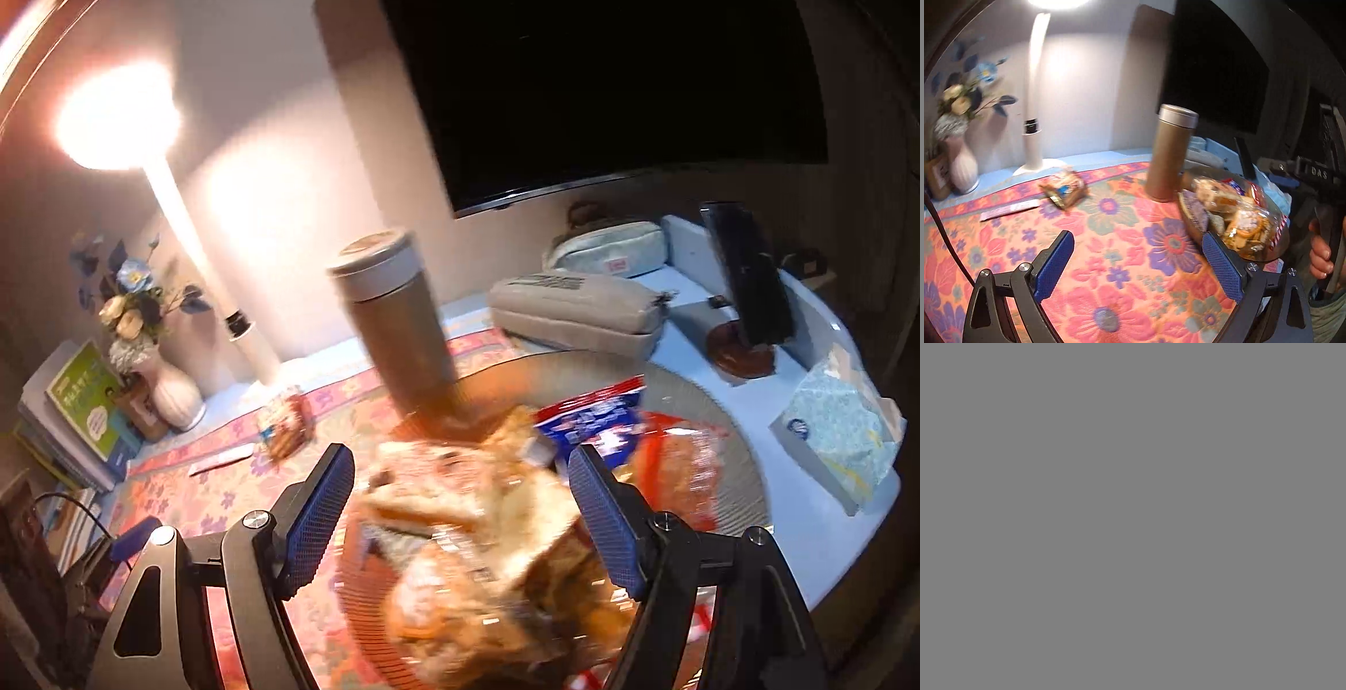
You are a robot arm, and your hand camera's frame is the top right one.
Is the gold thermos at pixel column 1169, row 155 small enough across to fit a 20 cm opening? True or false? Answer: True
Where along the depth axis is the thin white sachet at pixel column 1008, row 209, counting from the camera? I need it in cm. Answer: About 24.5 cm
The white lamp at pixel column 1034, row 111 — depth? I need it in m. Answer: About 0.302 m
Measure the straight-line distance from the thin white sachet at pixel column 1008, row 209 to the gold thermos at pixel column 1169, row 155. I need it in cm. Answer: About 33.4 cm
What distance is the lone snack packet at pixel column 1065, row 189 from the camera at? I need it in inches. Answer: About 11.3 in
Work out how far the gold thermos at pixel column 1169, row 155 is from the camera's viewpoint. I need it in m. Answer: About 0.301 m
